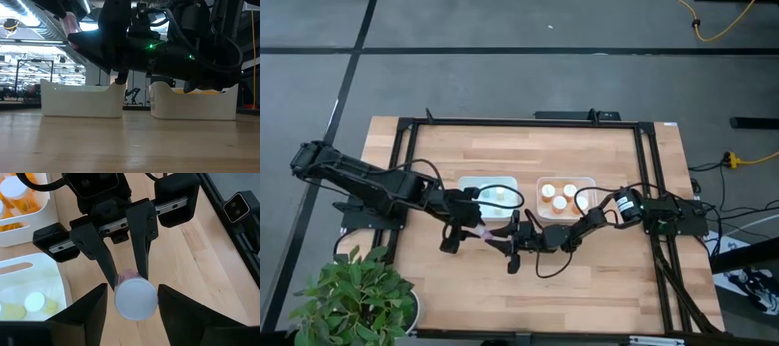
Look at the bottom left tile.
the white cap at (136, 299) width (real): 1.0 inches
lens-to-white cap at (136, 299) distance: 3.8 inches
